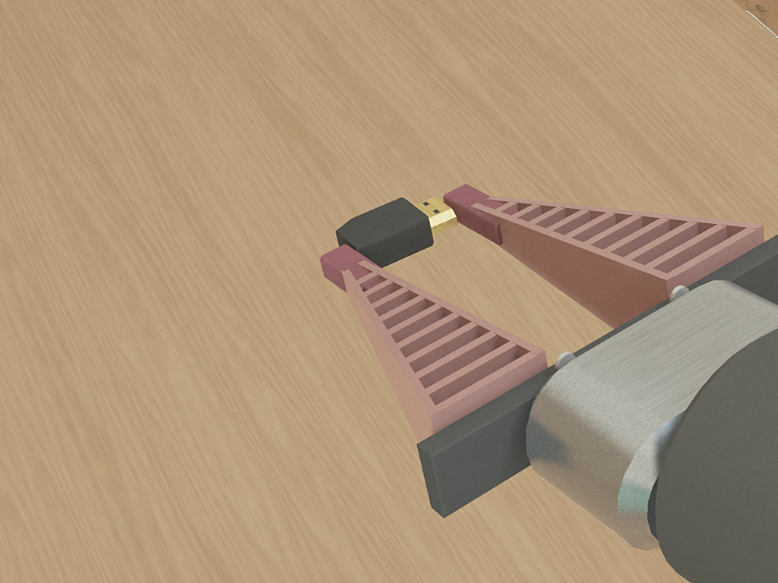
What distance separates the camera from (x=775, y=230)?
80.4 cm

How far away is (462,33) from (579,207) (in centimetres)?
61.2

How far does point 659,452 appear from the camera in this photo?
0.850 ft

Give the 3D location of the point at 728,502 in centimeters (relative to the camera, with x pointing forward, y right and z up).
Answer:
(24.1, 6.2, -3.9)

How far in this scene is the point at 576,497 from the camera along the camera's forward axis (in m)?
0.276

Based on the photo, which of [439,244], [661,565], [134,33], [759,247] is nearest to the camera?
[759,247]

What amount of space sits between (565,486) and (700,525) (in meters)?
0.038

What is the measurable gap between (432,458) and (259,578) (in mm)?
432

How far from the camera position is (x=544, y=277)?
0.354 meters

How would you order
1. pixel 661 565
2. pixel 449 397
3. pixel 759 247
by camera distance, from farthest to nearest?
pixel 661 565 → pixel 759 247 → pixel 449 397

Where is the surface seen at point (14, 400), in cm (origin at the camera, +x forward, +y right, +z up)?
(77.3, -22.0, -6.4)

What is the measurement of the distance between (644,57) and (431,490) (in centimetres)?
67.9

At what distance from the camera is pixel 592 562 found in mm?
676

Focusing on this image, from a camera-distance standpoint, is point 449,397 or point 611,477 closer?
point 611,477

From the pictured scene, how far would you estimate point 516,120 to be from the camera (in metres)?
0.883

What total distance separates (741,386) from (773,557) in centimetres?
3.3

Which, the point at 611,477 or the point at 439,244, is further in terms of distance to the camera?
the point at 439,244

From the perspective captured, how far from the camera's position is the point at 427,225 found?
1.214 feet

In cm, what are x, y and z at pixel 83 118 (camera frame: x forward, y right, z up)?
(92.1, -21.3, 12.1)

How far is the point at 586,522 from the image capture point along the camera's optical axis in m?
0.691

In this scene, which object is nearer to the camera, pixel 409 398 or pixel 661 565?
pixel 409 398

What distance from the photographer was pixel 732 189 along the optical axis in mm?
828
